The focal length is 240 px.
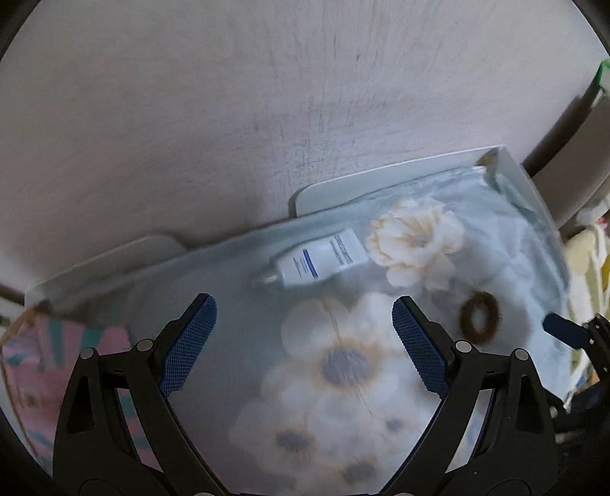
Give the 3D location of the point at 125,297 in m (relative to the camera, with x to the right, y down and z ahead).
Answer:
(-0.151, 0.046, 0.150)

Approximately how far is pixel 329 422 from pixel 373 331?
7.1 cm

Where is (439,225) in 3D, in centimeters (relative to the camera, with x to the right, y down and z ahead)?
(11.3, -1.4, 17.8)

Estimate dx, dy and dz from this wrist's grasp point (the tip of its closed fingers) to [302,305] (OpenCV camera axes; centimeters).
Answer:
(-0.2, 0.7, 2.2)

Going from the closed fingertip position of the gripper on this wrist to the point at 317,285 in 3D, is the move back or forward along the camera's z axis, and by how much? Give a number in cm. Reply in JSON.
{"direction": "forward", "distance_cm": 2.7}

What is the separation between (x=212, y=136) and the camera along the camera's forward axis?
98mm

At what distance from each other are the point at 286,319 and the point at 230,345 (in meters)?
0.042

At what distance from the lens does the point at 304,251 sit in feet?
0.546

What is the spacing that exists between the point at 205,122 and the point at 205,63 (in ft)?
0.096

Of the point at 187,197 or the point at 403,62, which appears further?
the point at 187,197

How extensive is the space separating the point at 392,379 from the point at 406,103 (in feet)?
0.593

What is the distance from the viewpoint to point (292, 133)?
116mm

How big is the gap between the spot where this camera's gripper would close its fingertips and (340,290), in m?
0.035

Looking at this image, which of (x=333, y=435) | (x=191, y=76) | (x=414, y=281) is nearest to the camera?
(x=191, y=76)

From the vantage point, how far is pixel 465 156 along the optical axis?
191 mm

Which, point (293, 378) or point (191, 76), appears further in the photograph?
point (293, 378)

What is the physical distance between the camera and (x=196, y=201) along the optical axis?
0.132 metres

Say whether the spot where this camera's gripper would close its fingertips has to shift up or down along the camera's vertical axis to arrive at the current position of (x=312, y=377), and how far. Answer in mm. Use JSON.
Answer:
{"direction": "down", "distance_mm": 52}

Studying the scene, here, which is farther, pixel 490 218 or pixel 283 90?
pixel 490 218

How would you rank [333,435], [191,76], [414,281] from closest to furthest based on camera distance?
[191,76] < [333,435] < [414,281]

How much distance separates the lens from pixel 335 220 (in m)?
0.177

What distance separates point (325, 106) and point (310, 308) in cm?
12.2

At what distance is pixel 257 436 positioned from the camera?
11.7 cm

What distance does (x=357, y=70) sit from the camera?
91 millimetres

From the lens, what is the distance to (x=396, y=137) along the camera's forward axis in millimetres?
146

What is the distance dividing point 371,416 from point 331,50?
0.211 meters

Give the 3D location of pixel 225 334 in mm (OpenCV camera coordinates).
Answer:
(-55, 63, 144)
